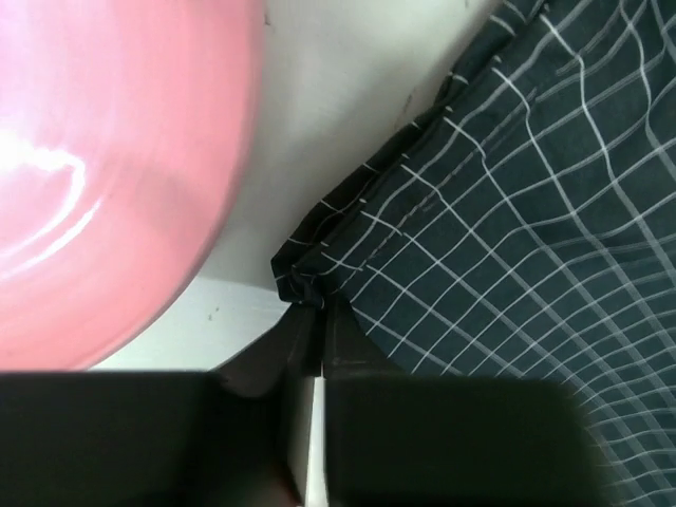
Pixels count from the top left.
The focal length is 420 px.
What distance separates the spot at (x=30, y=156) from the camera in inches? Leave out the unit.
4.0
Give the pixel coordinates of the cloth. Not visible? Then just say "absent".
(x=507, y=211)
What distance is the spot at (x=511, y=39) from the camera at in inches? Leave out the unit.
4.4
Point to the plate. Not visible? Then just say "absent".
(x=95, y=158)
